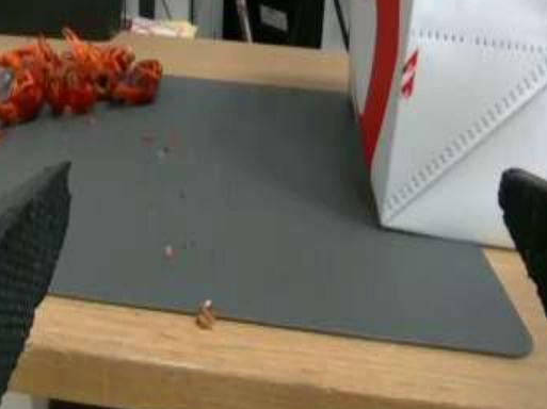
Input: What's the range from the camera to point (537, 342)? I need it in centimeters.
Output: I'd estimate 26.6cm.
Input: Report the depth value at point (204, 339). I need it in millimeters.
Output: Roughly 247mm.
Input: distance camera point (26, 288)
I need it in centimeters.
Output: I'd estimate 9.9cm.
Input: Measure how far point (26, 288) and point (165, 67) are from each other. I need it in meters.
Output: My estimate is 0.598m.
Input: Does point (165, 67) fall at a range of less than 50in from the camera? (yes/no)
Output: Yes.
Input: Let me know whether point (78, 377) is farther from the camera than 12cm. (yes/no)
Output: Yes.
